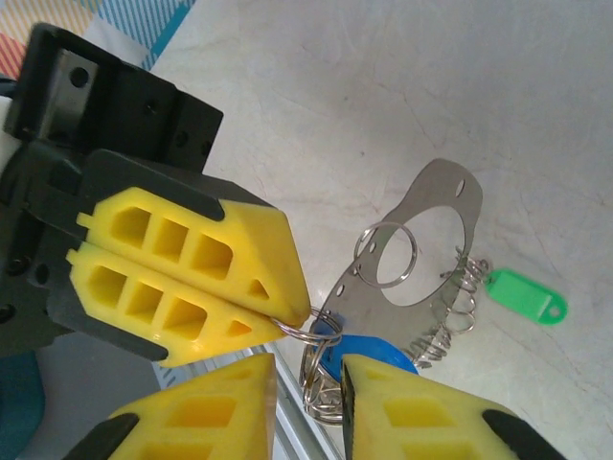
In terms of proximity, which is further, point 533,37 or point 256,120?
point 256,120

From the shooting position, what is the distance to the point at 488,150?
0.893 ft

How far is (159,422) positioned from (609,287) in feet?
0.851

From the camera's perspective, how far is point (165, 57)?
21.21 inches

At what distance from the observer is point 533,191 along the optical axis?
0.826 feet

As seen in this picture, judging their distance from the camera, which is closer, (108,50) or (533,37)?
(533,37)

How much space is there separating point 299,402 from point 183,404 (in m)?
0.280

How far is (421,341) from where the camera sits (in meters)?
0.267

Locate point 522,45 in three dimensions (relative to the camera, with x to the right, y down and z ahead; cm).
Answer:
(16.1, -13.6, 27.2)

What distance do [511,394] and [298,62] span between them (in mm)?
348

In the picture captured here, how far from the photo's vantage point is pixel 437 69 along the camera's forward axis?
30.6 centimetres

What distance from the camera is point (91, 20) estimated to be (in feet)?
1.708

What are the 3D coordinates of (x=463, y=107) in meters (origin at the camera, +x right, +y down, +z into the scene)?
(0.124, -0.095, 0.288)

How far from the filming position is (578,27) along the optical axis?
0.835 feet

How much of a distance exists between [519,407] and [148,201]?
251 mm

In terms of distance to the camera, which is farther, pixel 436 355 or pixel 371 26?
pixel 371 26

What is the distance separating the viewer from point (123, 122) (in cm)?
13.2
